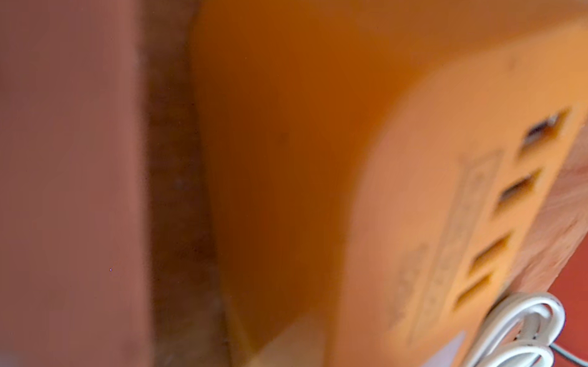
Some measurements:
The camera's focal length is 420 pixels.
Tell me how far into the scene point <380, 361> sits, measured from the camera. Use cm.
Around 7.0cm.
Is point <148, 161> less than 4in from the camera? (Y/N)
Y
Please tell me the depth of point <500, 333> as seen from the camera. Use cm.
Point <500, 333> sits about 26.0cm away.
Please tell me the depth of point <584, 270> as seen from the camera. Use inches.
Roughly 17.1in.
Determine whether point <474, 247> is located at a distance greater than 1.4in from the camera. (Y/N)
Y
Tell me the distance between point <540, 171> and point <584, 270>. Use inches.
Straight line: 18.3in.
